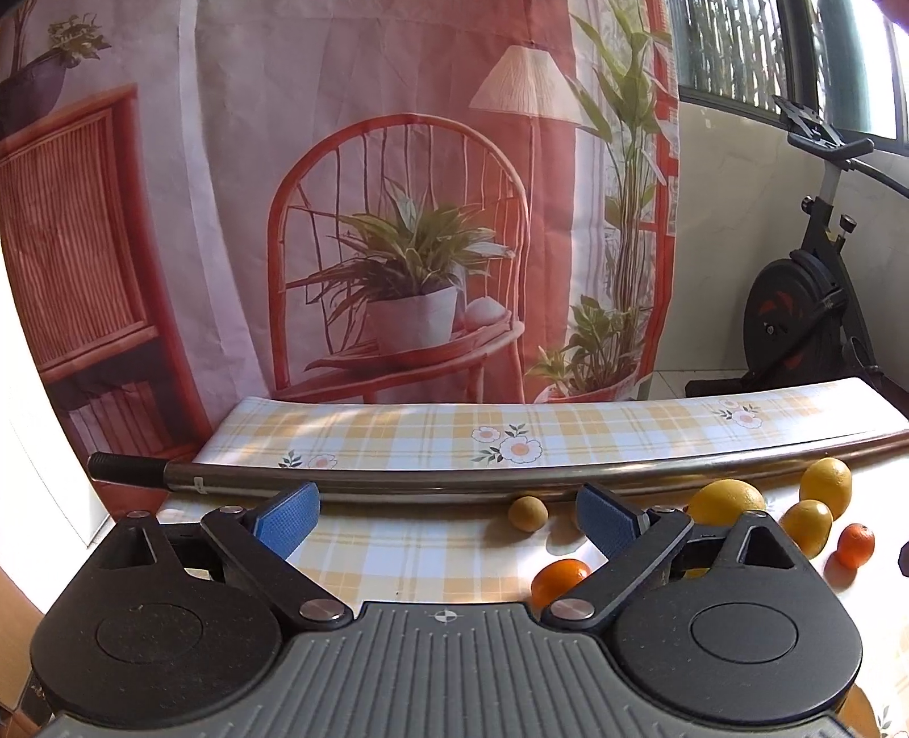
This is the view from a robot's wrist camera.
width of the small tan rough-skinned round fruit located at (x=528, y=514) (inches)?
1.0 in
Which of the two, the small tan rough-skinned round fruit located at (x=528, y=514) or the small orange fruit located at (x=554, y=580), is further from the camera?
the small tan rough-skinned round fruit
